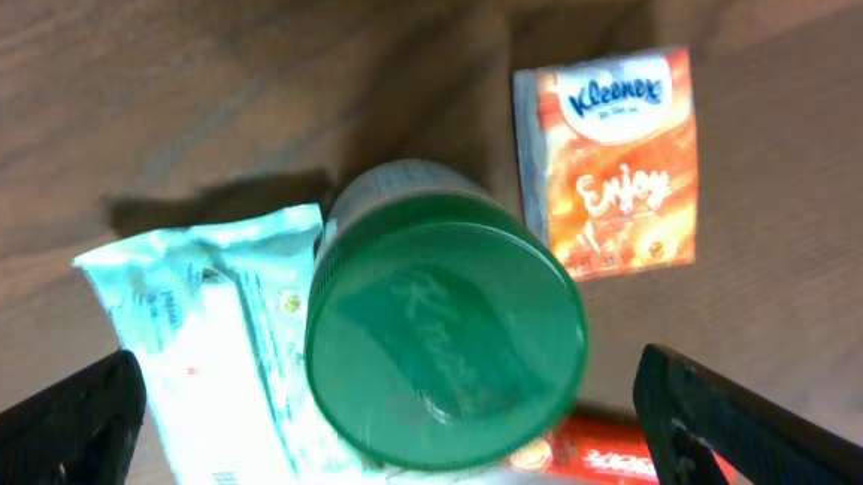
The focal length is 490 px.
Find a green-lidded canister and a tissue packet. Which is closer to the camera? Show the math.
Green-lidded canister: at (447, 333), depth ≈ 11.0 cm
Tissue packet: at (605, 124), depth ≈ 15.2 cm
Compare the depths: 11.0 < 15.2
Answer: green-lidded canister
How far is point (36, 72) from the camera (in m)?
0.169
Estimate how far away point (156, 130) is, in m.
0.176
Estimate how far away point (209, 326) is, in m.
0.160
